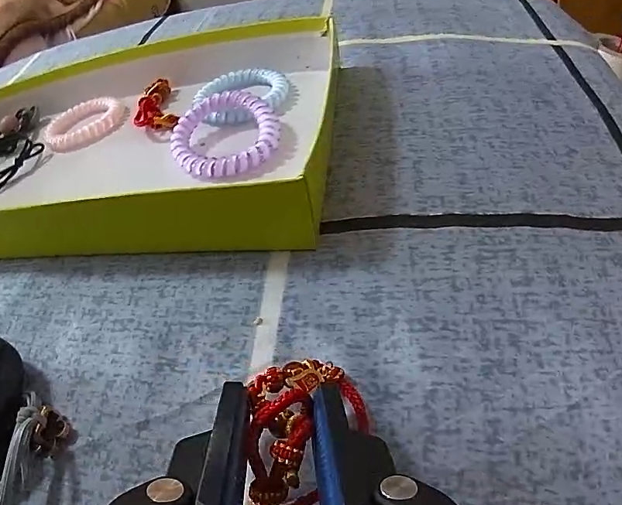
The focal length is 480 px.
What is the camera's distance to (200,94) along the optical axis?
247 millimetres

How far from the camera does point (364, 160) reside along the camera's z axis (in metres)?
0.203

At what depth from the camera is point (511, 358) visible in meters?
0.132

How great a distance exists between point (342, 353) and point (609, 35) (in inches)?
42.69

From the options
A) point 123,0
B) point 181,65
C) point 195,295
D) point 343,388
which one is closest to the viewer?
point 343,388

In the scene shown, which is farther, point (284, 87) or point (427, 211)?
point (284, 87)

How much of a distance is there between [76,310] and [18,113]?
0.678ft

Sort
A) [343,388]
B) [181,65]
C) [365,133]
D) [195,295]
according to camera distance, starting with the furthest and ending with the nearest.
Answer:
[181,65], [365,133], [195,295], [343,388]

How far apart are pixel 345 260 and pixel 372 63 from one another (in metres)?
0.153

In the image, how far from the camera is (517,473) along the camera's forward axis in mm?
109

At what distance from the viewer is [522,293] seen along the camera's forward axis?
0.480ft

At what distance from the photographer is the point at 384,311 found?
15.1 cm

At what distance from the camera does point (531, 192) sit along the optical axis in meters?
0.176

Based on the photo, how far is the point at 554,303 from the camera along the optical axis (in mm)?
141

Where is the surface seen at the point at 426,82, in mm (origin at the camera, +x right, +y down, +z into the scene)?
(64, -93, 243)

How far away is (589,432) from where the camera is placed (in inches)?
4.38

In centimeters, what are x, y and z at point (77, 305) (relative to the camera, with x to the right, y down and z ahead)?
(-9.2, 2.0, 17.1)

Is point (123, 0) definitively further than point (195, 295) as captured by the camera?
Yes

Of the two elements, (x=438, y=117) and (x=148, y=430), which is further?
(x=438, y=117)

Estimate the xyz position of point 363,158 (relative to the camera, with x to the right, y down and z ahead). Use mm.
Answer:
(23, -41, 204)

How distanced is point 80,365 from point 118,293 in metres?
0.033

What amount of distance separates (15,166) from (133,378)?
0.177 metres

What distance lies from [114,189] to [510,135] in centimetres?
18.9
